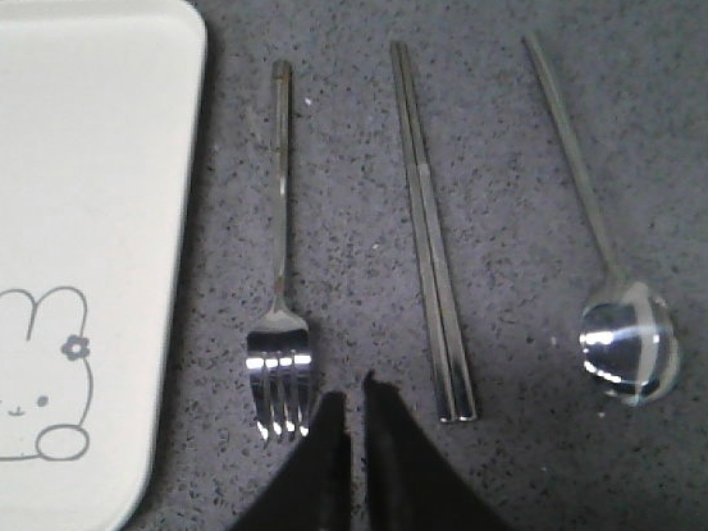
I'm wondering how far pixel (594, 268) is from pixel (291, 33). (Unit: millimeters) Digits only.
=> 187
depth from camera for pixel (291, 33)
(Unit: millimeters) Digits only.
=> 321
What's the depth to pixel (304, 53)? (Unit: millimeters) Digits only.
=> 316
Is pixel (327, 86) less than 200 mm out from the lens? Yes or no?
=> No
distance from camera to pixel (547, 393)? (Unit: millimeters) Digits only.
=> 242
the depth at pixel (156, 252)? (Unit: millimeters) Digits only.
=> 274
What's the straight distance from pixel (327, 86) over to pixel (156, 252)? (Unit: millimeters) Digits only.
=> 114
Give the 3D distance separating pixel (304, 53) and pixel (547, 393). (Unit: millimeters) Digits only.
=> 198
